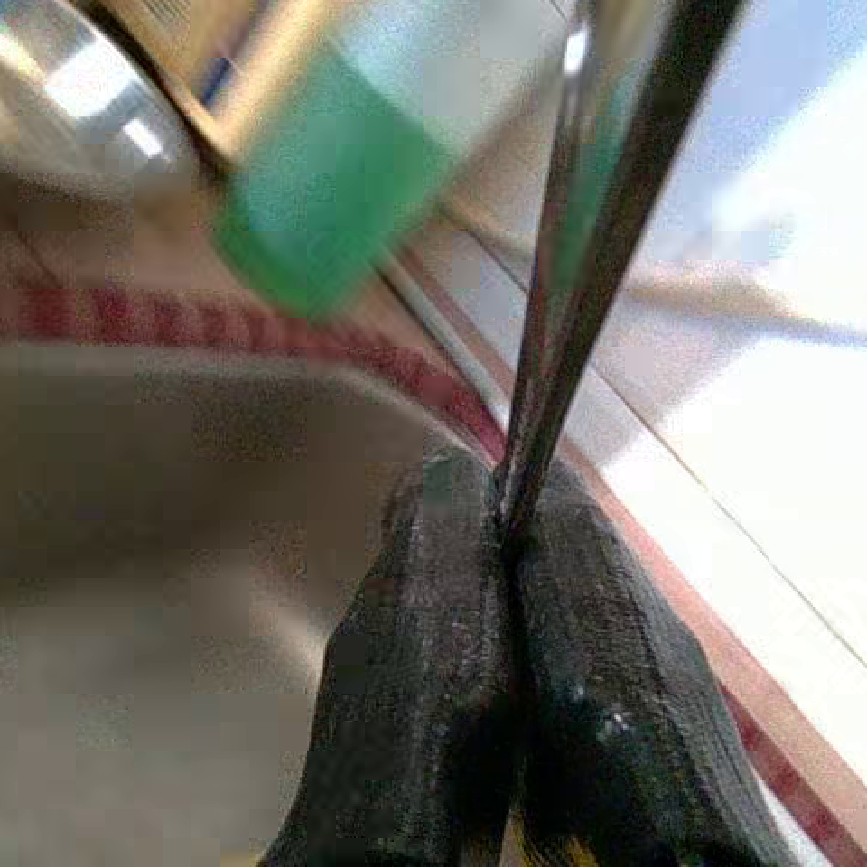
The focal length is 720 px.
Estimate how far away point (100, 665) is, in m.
0.288
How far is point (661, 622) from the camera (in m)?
0.063
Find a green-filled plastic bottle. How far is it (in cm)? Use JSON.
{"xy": [416, 80], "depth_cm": 23.4}
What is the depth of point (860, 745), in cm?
33.3
